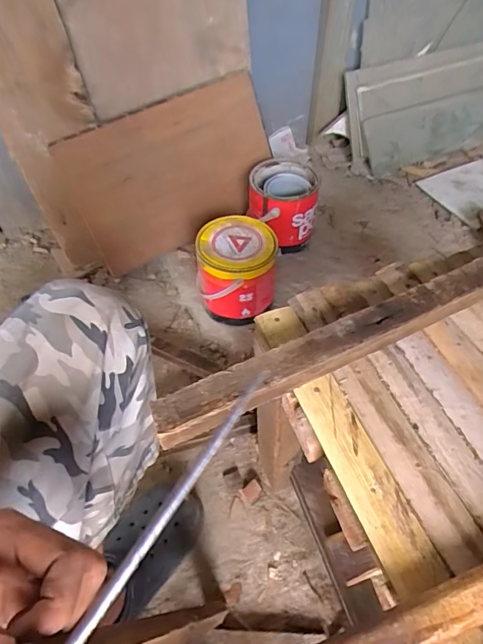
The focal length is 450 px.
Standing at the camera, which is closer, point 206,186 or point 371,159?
point 206,186

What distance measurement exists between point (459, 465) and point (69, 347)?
31.2 cm

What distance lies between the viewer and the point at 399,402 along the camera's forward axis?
365mm

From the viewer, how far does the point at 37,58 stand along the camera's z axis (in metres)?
0.67

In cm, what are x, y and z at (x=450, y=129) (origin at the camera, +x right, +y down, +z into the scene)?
(59.8, -55.2, 128.3)

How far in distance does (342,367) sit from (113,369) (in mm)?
194

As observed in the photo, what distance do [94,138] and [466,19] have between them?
3.620 feet

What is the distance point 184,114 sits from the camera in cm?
95.7

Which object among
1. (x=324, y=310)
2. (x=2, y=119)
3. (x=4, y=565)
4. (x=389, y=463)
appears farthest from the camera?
(x=2, y=119)

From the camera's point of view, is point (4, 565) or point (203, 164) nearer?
point (4, 565)

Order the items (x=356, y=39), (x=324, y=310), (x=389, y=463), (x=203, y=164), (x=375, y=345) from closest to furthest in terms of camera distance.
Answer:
(x=389, y=463) < (x=375, y=345) < (x=324, y=310) < (x=203, y=164) < (x=356, y=39)

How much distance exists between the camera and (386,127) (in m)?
1.22

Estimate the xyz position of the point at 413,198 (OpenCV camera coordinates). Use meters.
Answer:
(0.456, -0.326, 1.185)

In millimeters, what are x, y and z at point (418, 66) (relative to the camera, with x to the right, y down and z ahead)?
(488, -704, 1233)

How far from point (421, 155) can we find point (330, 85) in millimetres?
321

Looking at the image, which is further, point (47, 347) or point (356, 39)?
point (356, 39)

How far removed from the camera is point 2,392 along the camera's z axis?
1.120 ft

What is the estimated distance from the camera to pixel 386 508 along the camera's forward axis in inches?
12.26

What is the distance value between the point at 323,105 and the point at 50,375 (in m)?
1.22

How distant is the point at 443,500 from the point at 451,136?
126.6 cm

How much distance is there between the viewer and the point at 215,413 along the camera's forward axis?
0.34 m

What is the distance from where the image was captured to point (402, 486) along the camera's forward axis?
324mm

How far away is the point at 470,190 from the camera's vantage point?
1195mm
